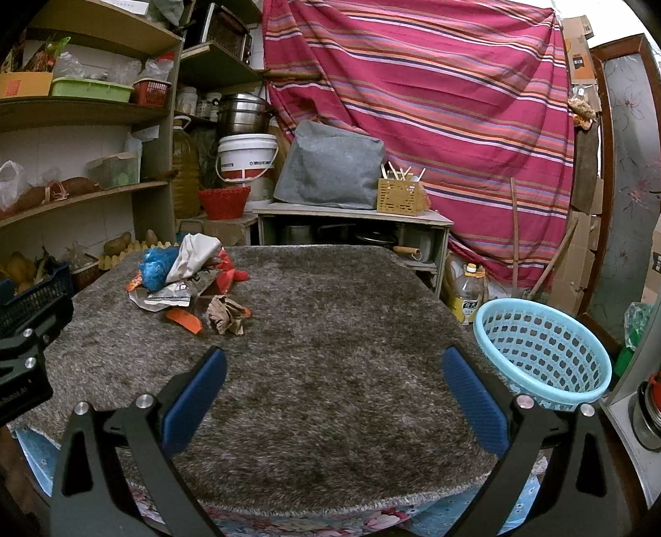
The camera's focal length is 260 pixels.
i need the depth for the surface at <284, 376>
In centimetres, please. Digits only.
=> 24.7
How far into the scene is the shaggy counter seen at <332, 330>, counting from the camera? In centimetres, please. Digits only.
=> 33.0
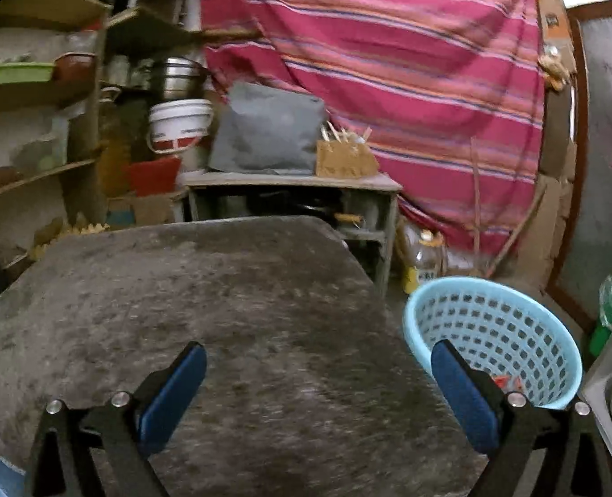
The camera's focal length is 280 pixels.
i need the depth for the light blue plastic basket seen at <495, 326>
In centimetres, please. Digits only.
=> 35.2
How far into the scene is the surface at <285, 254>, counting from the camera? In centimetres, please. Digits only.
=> 45.9
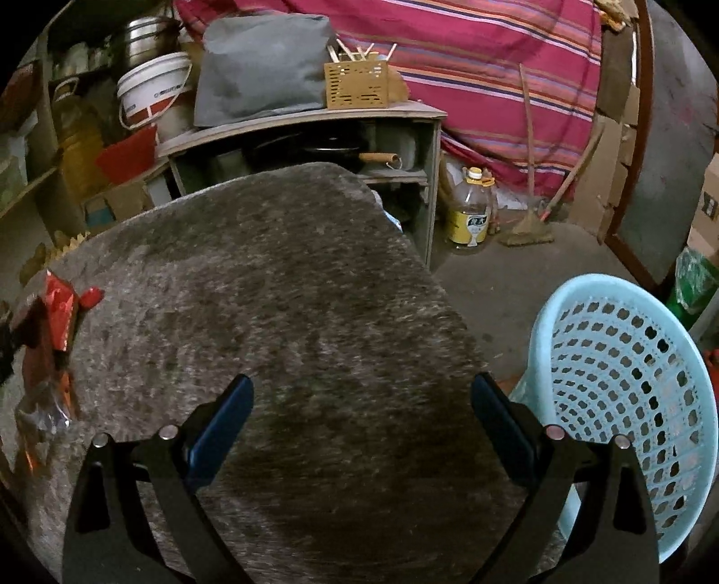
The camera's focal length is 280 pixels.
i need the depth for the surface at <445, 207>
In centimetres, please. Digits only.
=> 101.3
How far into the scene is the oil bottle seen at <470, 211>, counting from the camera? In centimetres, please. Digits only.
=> 93.5
